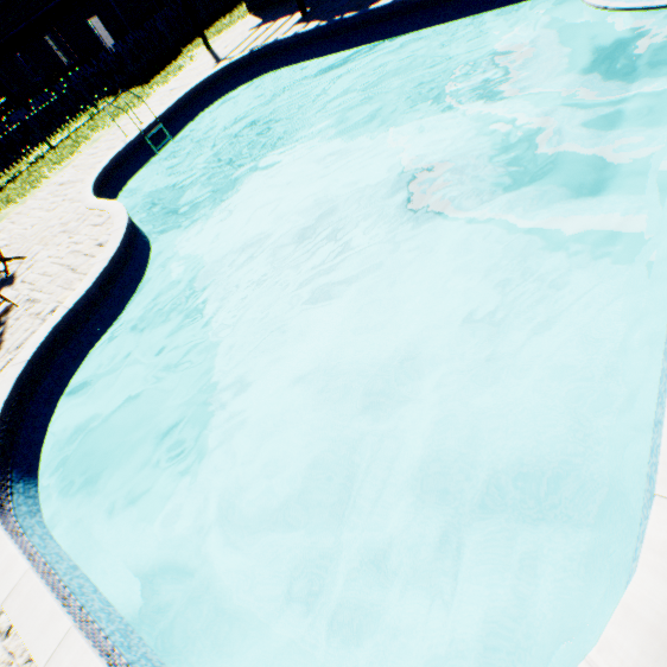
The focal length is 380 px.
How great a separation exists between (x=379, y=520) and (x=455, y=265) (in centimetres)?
456

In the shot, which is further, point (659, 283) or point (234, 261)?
point (234, 261)

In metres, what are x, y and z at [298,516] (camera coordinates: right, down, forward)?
(-0.48, 2.57, 5.26)

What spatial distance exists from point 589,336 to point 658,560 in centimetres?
409

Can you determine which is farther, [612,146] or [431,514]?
[612,146]

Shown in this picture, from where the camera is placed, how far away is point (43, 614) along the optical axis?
2.94 metres

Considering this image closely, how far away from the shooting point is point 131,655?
9.54 ft

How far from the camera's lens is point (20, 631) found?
2925 millimetres

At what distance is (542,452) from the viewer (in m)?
4.56

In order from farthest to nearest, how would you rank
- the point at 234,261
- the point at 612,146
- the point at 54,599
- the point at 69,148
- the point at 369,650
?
the point at 69,148 > the point at 234,261 > the point at 612,146 > the point at 369,650 > the point at 54,599

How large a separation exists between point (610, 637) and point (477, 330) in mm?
4607

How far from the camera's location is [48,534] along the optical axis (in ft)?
14.0

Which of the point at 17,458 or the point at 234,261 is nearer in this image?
the point at 17,458

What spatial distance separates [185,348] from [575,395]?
698 centimetres

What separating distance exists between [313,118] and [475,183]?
7.66m

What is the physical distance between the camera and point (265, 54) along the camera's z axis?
12011 mm

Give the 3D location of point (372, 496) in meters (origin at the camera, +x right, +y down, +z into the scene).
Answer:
(0.52, 2.20, 5.04)

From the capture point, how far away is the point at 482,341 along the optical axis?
5.81 m

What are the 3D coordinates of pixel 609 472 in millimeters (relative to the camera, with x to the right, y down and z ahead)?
(3128, 1583, 4176)

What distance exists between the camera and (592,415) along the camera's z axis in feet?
15.1

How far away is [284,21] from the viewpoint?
42.7 ft

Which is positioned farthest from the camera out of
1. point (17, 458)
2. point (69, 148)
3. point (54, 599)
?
point (69, 148)

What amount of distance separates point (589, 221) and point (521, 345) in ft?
8.21
